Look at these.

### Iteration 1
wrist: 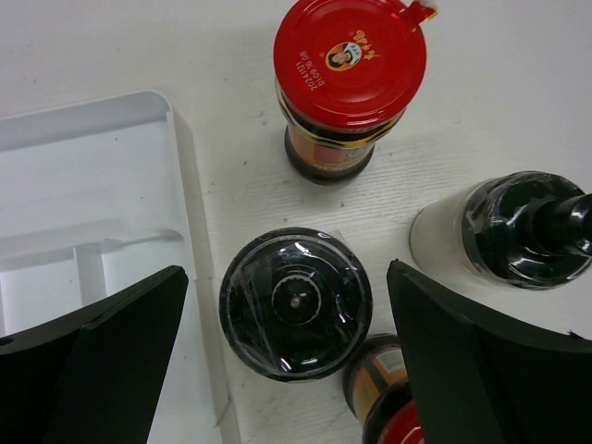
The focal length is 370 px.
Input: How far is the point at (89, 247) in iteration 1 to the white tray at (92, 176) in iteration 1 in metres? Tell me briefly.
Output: Around 0.066 metres, point to point.

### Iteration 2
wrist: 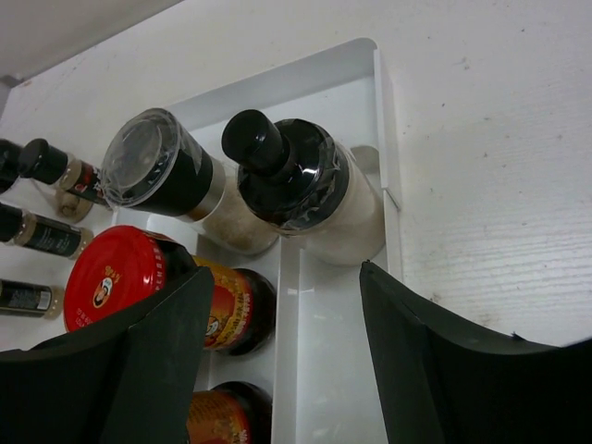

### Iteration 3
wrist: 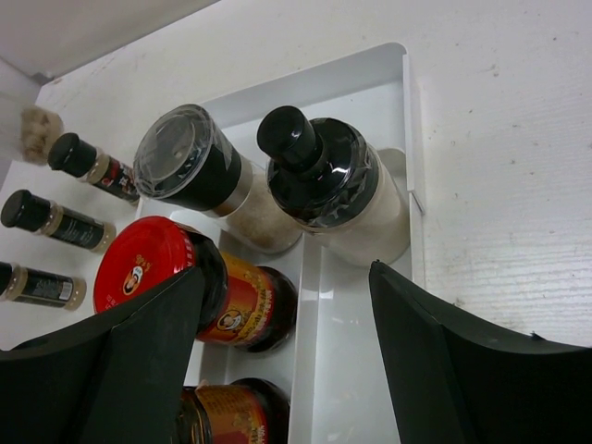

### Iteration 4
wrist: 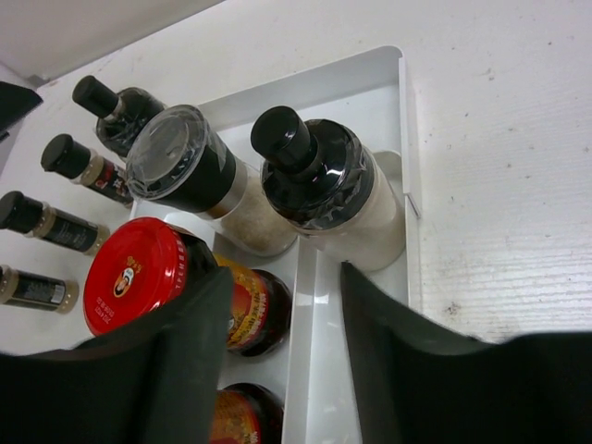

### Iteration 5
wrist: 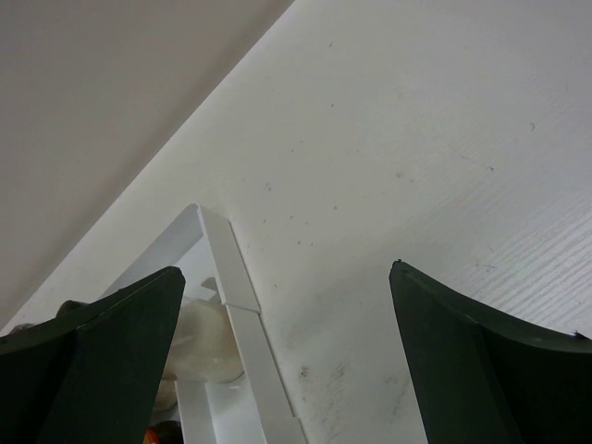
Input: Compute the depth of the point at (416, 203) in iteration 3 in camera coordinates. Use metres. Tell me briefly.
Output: It's 0.249 metres away.
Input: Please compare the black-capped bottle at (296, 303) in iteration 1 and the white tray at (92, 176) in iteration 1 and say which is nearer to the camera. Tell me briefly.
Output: The black-capped bottle is nearer the lens.
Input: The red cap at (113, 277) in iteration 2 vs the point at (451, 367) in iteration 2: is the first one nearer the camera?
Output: no
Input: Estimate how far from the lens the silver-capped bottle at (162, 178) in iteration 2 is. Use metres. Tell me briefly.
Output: Depth: 0.197 metres.
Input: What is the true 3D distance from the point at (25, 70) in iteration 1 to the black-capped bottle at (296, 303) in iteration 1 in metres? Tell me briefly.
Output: They're about 0.313 metres apart.
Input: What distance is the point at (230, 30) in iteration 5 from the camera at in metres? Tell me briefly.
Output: The point at (230, 30) in iteration 5 sits about 0.511 metres away.
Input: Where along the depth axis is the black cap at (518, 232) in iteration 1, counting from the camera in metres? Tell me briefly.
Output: Roughly 0.165 metres.
